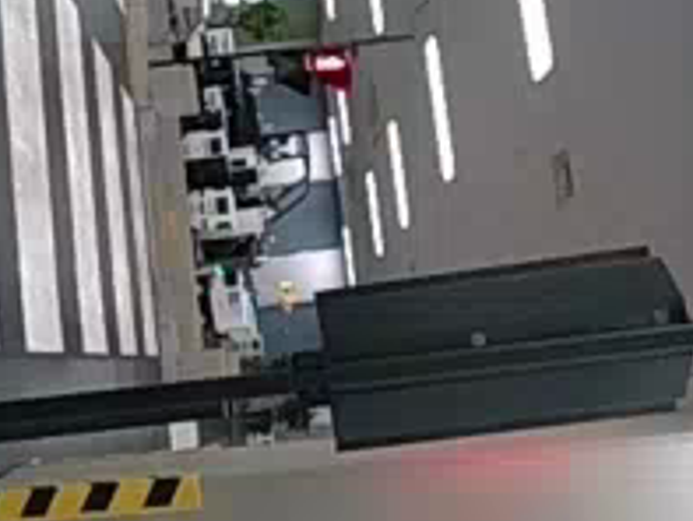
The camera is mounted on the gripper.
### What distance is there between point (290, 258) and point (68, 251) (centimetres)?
about 386.3 cm

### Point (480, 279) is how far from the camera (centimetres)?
about 165.5 cm

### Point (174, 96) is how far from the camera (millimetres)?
about 6926 mm

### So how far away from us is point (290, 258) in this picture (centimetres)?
about 772.2 cm

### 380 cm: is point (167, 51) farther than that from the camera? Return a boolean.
true

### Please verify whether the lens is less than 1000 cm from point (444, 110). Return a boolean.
true

